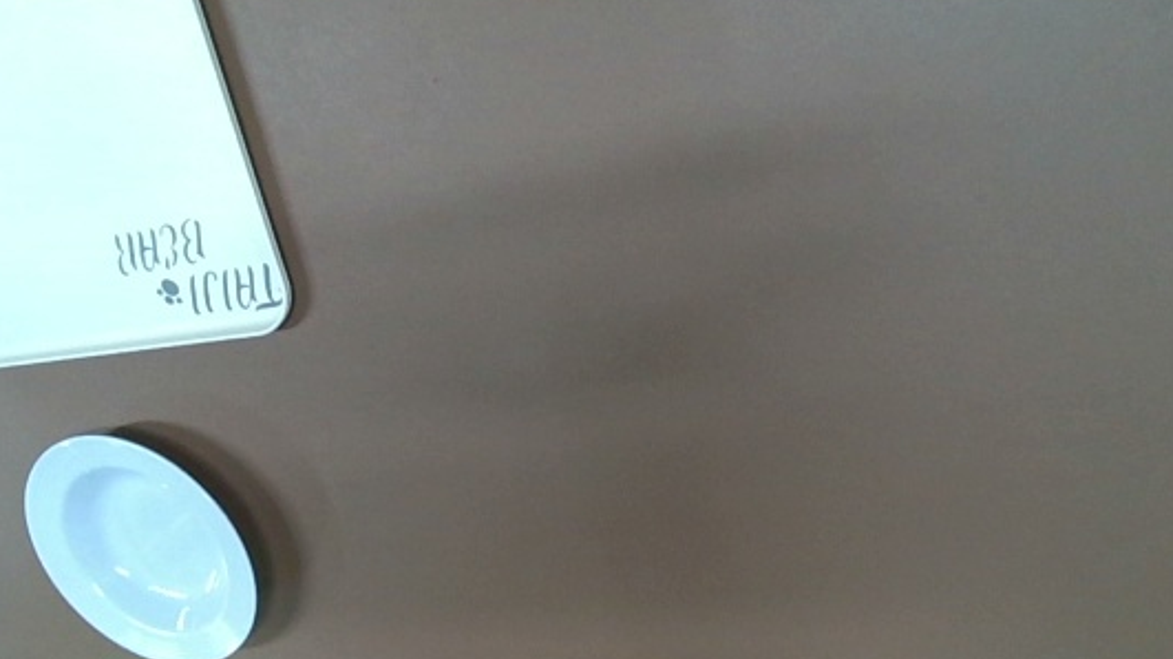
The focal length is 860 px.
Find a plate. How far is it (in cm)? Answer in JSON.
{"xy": [135, 545], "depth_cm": 72.5}
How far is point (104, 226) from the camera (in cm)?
60.9
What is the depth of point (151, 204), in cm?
59.0
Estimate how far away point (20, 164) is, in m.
0.607
